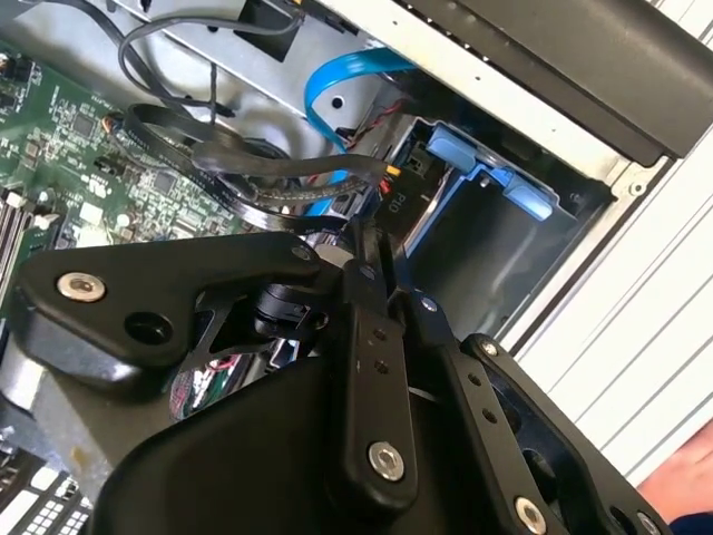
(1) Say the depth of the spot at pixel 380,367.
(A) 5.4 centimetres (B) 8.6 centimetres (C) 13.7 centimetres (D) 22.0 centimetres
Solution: B
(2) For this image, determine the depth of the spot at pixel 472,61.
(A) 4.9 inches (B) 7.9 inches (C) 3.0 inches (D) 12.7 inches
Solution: A
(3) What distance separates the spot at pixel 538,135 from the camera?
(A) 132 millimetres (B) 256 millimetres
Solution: A
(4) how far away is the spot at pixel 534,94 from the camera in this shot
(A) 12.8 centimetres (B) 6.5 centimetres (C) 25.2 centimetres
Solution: A
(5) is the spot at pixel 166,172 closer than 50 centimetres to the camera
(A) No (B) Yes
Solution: B
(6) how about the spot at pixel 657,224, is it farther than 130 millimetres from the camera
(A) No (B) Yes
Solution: B
